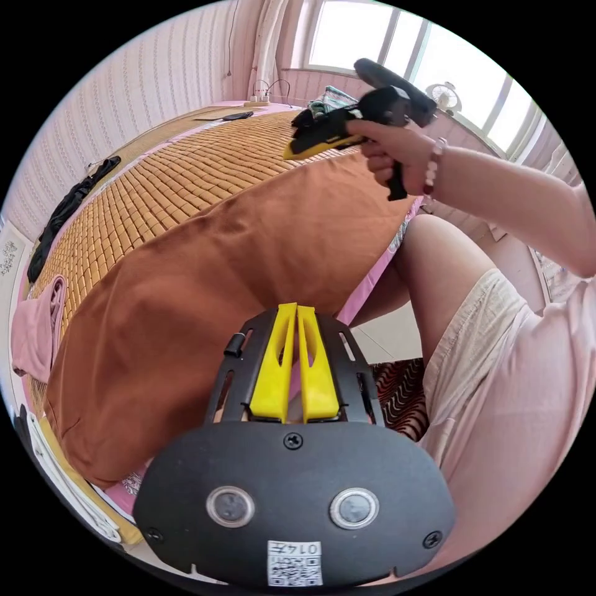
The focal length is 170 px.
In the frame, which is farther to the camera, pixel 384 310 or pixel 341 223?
pixel 384 310

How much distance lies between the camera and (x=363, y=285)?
283 millimetres

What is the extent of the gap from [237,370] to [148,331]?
17.4 centimetres

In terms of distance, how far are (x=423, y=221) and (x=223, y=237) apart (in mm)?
425

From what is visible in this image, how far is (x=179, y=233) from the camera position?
223mm

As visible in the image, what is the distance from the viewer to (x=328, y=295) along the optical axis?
23.3 centimetres

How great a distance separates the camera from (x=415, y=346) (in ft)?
2.71

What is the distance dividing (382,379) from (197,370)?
40.9 cm

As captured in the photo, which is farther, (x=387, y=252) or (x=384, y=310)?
(x=384, y=310)

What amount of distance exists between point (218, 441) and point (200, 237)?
0.27m

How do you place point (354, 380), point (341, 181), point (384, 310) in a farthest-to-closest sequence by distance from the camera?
point (384, 310) > point (341, 181) > point (354, 380)

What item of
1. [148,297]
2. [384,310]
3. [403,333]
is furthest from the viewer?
[403,333]

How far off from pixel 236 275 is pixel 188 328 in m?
0.09

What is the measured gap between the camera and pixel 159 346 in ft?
0.52

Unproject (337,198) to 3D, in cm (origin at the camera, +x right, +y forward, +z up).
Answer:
(7.2, 29.4, 20.2)

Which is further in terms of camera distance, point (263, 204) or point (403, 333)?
point (403, 333)

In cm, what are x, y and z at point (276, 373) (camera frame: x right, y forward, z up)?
(-1.0, 7.5, -3.1)

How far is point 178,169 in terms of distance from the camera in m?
0.34

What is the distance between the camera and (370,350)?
77.7cm

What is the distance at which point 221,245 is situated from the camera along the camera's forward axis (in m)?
0.23

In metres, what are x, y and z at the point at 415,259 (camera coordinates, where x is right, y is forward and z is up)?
(0.244, 0.314, 0.093)

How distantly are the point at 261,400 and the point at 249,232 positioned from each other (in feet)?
0.78

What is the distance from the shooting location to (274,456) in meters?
0.04
